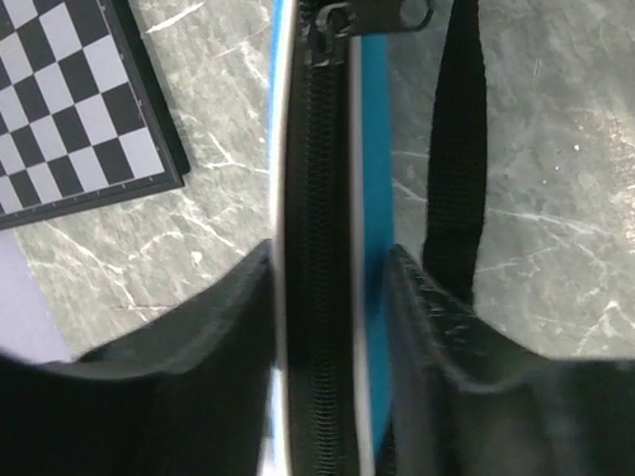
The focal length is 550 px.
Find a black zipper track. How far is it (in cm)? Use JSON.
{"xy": [323, 443], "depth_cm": 13.5}
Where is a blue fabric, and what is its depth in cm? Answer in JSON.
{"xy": [379, 166], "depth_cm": 14.2}
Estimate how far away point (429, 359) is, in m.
0.076
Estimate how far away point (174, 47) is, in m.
0.400
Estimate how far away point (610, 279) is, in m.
0.307
